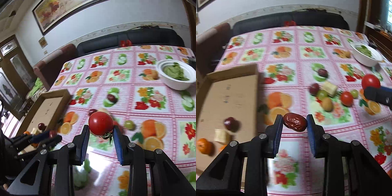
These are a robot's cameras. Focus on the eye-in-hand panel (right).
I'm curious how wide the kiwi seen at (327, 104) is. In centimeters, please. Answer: 2.4
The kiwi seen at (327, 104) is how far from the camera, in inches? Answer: 7.7
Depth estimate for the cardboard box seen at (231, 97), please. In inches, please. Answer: 9.0
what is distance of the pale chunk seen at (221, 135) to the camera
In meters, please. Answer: 0.137
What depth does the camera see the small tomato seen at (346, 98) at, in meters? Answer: 0.198
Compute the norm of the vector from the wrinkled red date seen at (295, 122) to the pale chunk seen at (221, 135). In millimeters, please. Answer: 147
